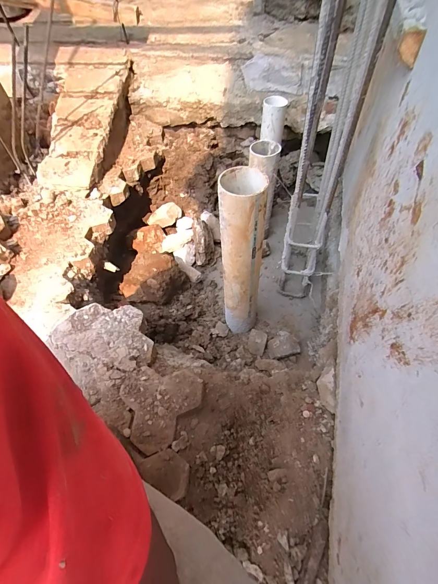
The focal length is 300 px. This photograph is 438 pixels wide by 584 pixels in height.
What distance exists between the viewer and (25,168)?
1.18 meters

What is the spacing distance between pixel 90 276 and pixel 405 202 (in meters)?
0.91

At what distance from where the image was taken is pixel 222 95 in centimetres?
129.5

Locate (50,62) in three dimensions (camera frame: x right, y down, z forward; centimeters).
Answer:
(-74.8, -101.8, 131.6)

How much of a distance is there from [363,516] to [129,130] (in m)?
1.51

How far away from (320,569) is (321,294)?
0.83 meters

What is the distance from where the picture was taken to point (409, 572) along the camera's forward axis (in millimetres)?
286

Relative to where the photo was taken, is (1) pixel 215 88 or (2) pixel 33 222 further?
(1) pixel 215 88

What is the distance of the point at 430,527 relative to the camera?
0.876 ft

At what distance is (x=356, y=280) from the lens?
0.67 m

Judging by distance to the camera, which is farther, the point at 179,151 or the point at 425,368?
the point at 179,151

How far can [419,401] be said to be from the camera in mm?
326

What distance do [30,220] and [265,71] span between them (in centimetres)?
109.7

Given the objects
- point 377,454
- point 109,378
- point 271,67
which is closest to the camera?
point 377,454

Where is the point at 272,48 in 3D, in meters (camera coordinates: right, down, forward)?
(0.217, -0.988, 1.206)

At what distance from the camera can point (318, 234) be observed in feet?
3.09

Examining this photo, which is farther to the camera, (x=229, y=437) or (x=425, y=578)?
(x=229, y=437)

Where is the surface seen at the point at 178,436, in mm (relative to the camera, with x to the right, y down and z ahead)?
(-88, 315, 649)

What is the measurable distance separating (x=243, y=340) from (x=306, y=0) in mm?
1501

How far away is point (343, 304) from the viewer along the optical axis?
2.441 ft

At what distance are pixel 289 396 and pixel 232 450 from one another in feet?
0.62

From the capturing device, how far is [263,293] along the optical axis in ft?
4.09

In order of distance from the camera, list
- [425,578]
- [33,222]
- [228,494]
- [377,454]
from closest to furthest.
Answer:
1. [425,578]
2. [377,454]
3. [228,494]
4. [33,222]
